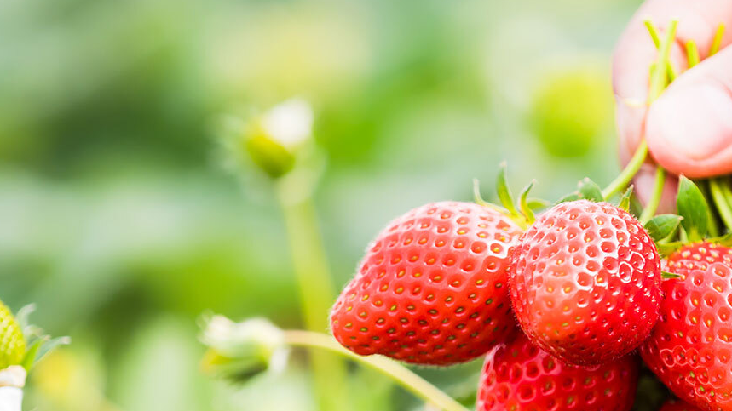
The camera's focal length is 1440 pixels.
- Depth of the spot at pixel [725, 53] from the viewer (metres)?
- 0.319 m
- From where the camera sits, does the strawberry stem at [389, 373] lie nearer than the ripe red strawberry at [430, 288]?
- No
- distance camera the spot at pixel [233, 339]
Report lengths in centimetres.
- 35.1 cm
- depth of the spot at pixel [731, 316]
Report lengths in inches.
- 10.4 in
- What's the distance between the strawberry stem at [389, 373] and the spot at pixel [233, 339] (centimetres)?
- 4.5 cm
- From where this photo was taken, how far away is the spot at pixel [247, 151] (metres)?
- 0.432 m
